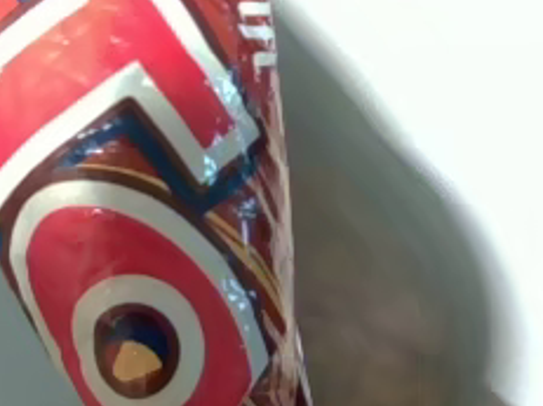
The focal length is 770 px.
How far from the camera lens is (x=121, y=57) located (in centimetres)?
6.6

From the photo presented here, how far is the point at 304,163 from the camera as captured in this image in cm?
34.0

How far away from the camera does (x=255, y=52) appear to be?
0.238ft

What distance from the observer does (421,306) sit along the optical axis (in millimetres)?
321

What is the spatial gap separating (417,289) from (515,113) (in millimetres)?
261

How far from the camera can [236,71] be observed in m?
0.071

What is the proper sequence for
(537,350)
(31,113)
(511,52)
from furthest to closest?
(537,350) → (511,52) → (31,113)

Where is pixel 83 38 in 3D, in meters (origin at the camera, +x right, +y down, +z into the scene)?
(-0.017, -0.014, 0.065)

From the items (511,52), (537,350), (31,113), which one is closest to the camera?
(31,113)

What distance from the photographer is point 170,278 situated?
0.066m

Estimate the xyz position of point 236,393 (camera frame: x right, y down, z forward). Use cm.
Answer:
(-0.3, 1.7, 6.8)

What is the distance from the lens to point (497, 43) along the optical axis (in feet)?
1.725

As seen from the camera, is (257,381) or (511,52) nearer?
(257,381)

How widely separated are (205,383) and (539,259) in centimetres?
55.0

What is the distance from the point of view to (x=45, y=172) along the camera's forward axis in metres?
0.064

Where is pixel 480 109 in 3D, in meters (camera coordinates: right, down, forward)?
(0.146, -0.067, 0.555)

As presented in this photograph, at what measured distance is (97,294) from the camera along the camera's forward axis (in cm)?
6.4

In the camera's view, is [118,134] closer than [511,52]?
Yes

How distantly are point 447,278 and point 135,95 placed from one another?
0.874 feet

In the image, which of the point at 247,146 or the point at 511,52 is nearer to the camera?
the point at 247,146

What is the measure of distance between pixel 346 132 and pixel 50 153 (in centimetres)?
26.6

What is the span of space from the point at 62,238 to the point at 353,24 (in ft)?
1.785
